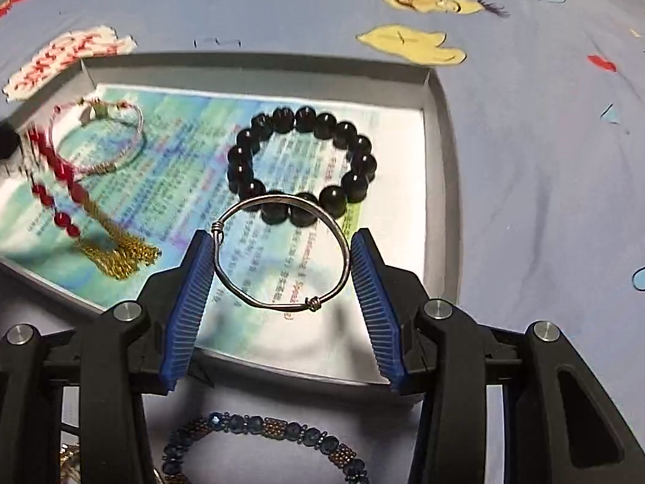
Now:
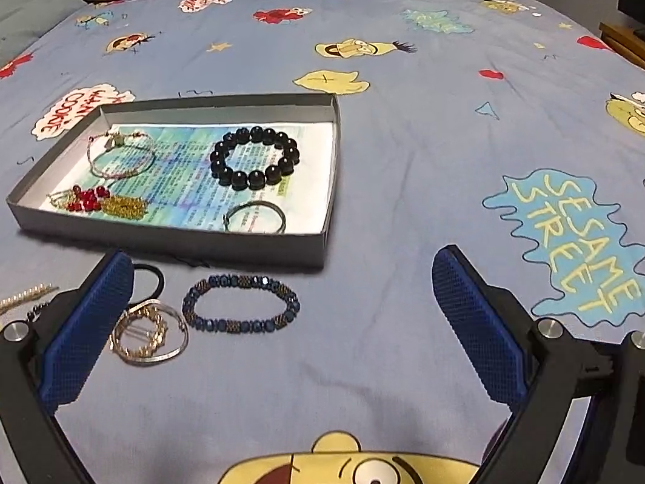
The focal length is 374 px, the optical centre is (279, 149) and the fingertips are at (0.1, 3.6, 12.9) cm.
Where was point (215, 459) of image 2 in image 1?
out of view
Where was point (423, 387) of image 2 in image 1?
out of view
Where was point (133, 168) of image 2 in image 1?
[111, 160]
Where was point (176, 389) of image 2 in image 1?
out of view
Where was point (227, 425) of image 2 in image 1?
out of view
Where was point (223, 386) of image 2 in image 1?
out of view
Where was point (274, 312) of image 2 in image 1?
out of view
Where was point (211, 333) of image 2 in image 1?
out of view
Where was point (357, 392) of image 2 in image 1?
out of view
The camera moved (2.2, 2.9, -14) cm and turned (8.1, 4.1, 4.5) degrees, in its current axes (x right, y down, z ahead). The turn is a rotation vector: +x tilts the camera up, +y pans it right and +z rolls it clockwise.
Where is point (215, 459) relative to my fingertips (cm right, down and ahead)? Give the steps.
Same point in image 1: out of view, so can't triangulate
Depth ≈ 13.8 cm
Right of the camera ≈ -3.2 cm
Down from the camera ≈ 15.6 cm
From the fingertips = (right, down, depth) - fingertips = (-3.2, 15.6, 13.8) - (0.1, 3.6, 12.9) = (-3.3, 12.0, 0.9) cm
Between the fingers? no
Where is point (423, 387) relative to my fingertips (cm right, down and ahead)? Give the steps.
Same point in image 1: out of view, so can't triangulate
Depth ≈ 15.8 cm
Right of the camera ≈ 7.7 cm
Down from the camera ≈ 12.7 cm
From the fingertips = (right, down, depth) - fingertips = (7.7, 12.7, 15.8) - (0.1, 3.6, 12.9) = (7.6, 9.1, 2.9) cm
Between the fingers? no
